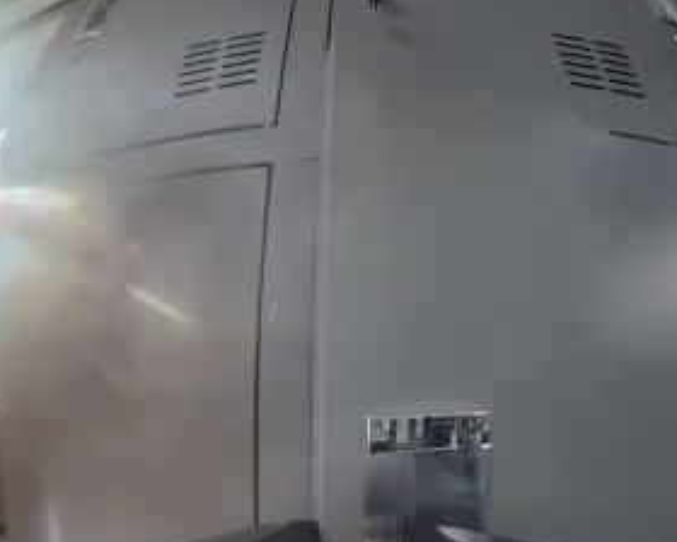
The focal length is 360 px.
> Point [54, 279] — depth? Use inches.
approx. 9.1 in
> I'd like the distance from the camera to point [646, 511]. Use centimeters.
approx. 12.6 cm
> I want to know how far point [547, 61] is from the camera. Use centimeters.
approx. 24.1 cm
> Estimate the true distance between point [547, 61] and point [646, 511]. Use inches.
approx. 12.1 in
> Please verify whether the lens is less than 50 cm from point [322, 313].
yep
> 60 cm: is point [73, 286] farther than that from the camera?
nope
